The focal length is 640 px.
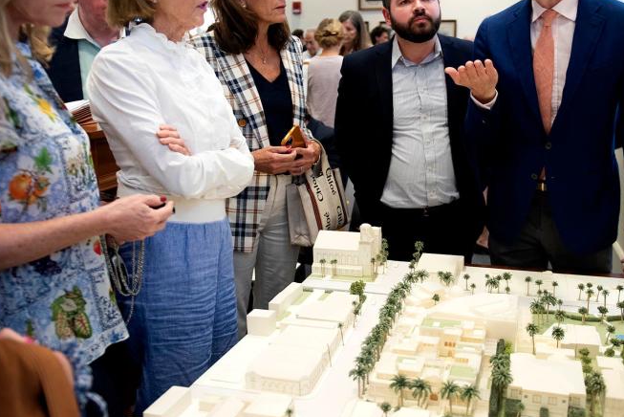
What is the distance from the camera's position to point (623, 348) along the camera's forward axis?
1.93 m

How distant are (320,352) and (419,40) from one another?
167cm

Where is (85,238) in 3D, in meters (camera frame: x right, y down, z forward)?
(-0.54, 0.07, 1.55)

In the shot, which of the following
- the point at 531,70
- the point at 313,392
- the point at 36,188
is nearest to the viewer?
the point at 36,188

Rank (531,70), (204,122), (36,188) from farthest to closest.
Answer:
(531,70), (204,122), (36,188)

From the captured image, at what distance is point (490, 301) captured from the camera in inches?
84.7

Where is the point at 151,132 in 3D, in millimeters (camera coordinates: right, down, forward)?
(-483, -230, 1956)

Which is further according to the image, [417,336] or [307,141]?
[307,141]

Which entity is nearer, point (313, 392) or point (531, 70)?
point (313, 392)

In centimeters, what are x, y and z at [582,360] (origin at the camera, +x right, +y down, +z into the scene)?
(79, 44, 187)

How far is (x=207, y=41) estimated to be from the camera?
286 cm

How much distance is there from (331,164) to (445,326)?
131 centimetres

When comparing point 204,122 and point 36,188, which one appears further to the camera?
point 204,122

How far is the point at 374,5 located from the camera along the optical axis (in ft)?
31.0

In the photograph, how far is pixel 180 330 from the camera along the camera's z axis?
2.09m

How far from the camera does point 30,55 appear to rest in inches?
63.9

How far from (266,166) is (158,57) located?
0.83 m

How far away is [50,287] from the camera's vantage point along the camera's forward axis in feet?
5.08

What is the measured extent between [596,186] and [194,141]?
156 cm

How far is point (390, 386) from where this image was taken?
1.73 metres

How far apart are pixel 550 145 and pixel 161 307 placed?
5.19 feet

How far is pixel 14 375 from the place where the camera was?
0.91 m

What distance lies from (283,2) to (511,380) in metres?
1.96
